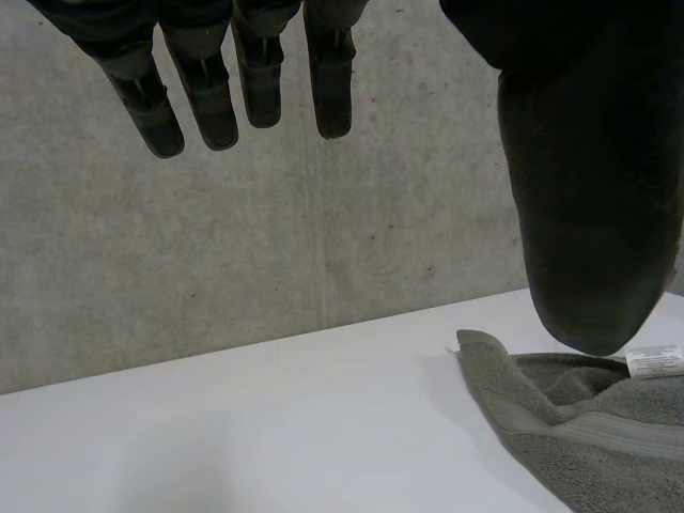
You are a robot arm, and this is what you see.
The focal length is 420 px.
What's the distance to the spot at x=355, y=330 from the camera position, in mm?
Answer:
729 mm
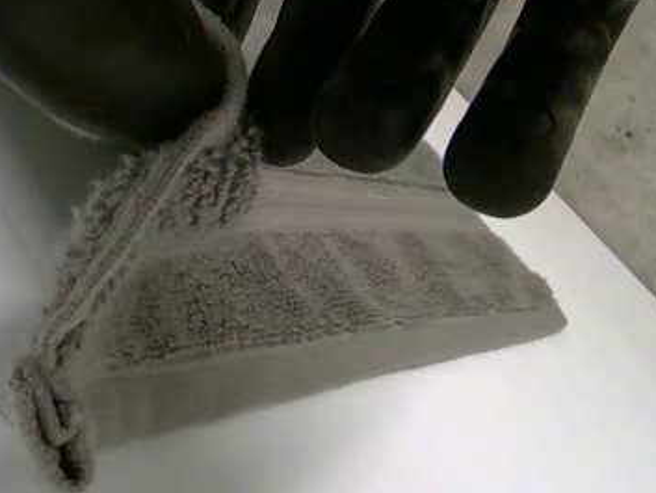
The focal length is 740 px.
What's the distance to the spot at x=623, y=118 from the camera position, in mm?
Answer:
629 mm
